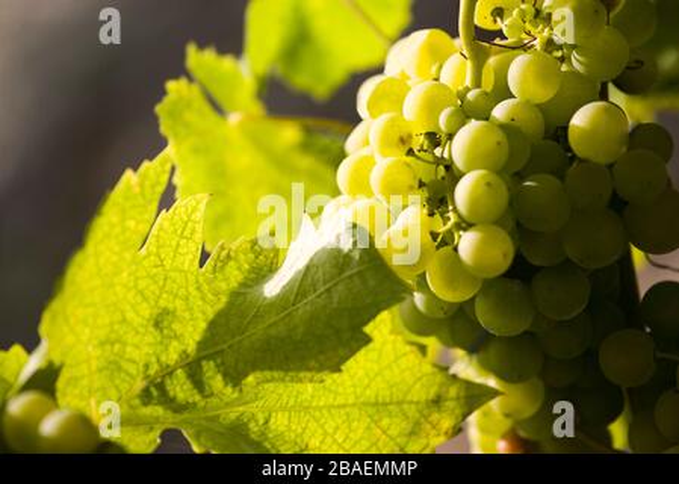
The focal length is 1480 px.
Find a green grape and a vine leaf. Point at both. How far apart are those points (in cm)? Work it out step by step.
Green grape: pixel (409, 242), depth ~ 34.1 cm
Vine leaf: pixel (339, 406), depth ~ 35.2 cm
Offset across the image ~ 4.2 cm
Depth offset = 35.2 - 34.1 = 1.1 cm
Total distance = sqrt(offset across the image**2 + depth offset**2) = sqrt(4.2**2 + 1.1**2) = 4.3 cm
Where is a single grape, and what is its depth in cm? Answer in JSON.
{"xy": [599, 132], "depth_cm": 34.2}
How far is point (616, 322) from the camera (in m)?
0.37
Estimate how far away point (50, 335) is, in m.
0.32
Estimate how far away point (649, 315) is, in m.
0.37
